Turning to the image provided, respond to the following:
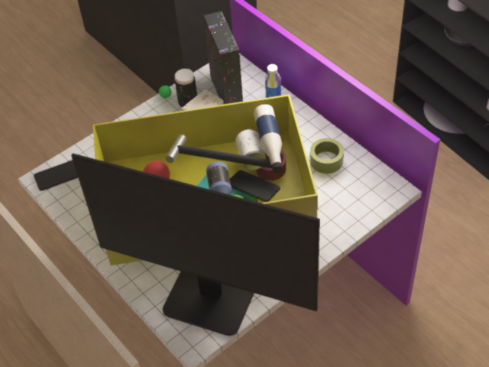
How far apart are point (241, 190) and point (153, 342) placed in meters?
0.816

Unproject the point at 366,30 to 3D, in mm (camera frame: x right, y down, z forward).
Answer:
(573, -717, 3973)

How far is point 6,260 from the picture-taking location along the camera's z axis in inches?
106.37

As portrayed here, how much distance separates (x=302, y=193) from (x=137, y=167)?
524 millimetres

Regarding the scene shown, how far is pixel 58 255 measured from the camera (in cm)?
324.0

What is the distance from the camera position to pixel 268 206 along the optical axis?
1.878m

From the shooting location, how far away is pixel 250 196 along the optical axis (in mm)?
2456

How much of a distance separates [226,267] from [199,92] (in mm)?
878

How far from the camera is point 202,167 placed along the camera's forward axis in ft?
8.589

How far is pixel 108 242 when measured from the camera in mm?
2265

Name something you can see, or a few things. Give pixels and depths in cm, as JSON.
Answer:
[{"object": "jar", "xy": [185, 86], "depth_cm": 270.6}, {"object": "hammer", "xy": [212, 154], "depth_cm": 248.7}]

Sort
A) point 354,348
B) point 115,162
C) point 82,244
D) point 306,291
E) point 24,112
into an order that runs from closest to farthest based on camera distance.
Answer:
1. point 306,291
2. point 82,244
3. point 115,162
4. point 354,348
5. point 24,112

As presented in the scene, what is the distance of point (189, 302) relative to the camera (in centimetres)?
230.3

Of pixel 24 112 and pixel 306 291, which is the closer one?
pixel 306 291

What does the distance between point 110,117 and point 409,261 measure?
1.539 meters

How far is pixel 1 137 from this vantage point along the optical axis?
365.7 centimetres

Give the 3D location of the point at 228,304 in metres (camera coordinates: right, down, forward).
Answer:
(-0.045, 0.329, 2.292)

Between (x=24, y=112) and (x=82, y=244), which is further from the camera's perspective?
(x=24, y=112)
